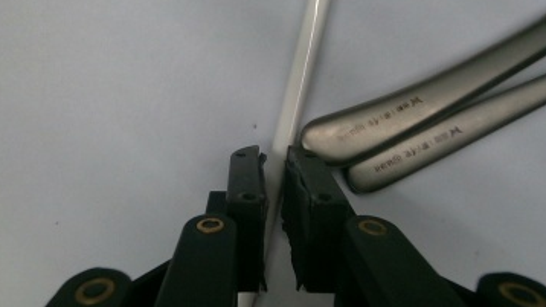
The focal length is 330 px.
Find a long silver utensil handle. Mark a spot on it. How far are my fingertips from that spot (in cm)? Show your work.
Where the fingertips would meet: at (264, 173), depth ≈ 11.2 cm
Long silver utensil handle: at (433, 144), depth ≈ 10.7 cm
Ahead = object depth − fingertip depth = 10.7 − 11.2 = -0.5 cm
Right of the fingertips ≈ 5.5 cm
Down from the fingertips ≈ -1.0 cm
Distance = √(ahead² + right² + down²) = √((-0.5)² + 5.5² + (-1.0)²) = 5.6 cm
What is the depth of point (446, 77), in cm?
10.9
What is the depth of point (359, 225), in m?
0.07
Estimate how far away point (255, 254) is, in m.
0.07
